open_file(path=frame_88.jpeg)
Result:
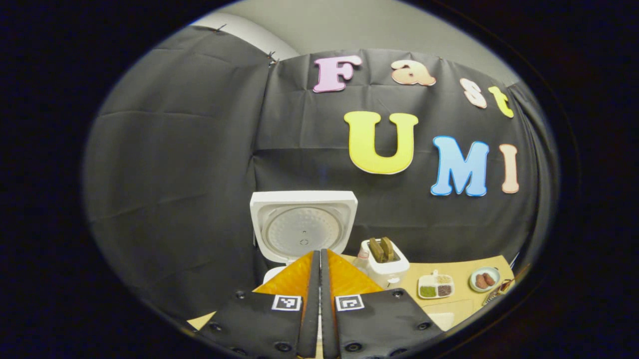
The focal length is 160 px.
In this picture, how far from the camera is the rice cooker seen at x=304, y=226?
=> ~394 mm
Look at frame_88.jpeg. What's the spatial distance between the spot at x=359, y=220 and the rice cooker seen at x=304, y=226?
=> ~456 mm
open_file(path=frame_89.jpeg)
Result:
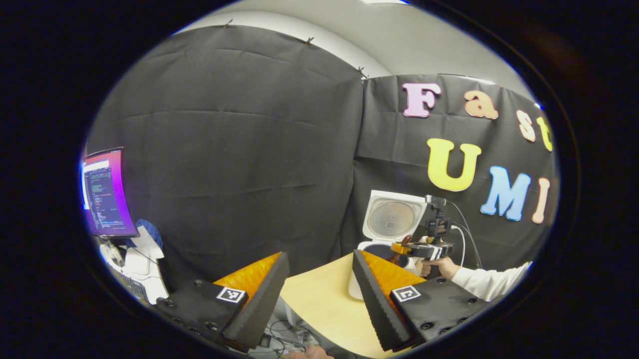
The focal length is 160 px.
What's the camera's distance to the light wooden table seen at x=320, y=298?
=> ~468 mm
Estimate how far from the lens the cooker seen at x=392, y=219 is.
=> ~647 mm
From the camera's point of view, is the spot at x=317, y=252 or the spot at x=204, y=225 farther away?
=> the spot at x=317, y=252
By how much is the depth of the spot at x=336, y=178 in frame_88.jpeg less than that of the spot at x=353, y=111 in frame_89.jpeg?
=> 344 mm
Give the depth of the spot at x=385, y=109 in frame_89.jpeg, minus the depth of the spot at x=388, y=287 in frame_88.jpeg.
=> 673 mm
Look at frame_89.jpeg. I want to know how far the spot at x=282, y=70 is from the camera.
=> ~681 mm
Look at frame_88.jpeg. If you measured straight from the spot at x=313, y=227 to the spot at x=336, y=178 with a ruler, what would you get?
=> ~415 mm
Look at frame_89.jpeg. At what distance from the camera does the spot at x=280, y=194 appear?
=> ~832 mm
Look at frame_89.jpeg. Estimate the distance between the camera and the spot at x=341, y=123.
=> ~1057 mm
